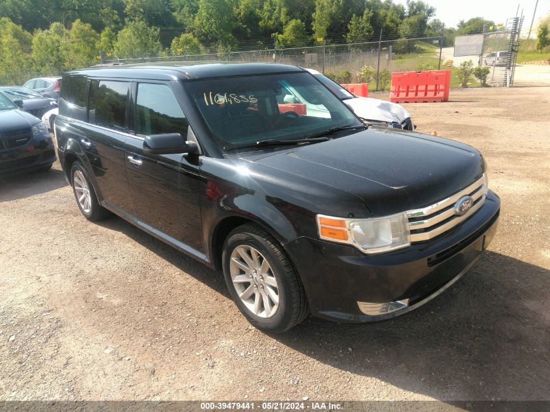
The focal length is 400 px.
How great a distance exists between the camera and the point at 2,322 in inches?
129

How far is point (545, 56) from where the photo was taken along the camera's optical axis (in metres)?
50.2

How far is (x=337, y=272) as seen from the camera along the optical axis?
2.35 m

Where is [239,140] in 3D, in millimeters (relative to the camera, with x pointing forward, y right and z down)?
(3068, -272, -500)

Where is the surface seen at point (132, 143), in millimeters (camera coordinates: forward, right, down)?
(3698, -1317, -579)

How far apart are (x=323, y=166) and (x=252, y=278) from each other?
963 mm

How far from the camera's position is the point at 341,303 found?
244cm

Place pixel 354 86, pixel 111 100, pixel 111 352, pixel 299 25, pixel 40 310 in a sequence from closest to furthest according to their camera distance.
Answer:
1. pixel 111 352
2. pixel 40 310
3. pixel 111 100
4. pixel 354 86
5. pixel 299 25

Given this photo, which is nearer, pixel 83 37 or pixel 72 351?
pixel 72 351

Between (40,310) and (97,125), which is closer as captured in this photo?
(40,310)

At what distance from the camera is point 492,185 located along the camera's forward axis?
5713 millimetres

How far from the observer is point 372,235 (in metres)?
2.30

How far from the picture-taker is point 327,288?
242 centimetres

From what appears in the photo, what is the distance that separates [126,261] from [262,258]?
2044 millimetres

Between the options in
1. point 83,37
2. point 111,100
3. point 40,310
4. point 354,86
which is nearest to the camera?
point 40,310

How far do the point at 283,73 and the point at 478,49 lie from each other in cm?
2947

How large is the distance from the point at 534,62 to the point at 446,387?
2242 inches

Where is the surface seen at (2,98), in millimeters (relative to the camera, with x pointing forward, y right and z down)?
(8113, -5535, -2182)

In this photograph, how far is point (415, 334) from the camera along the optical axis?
9.39 ft

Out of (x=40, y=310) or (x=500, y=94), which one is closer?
(x=40, y=310)

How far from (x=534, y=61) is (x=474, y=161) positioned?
57.1 metres

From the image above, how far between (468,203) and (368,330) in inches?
45.4

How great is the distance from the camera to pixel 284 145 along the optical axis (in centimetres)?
306
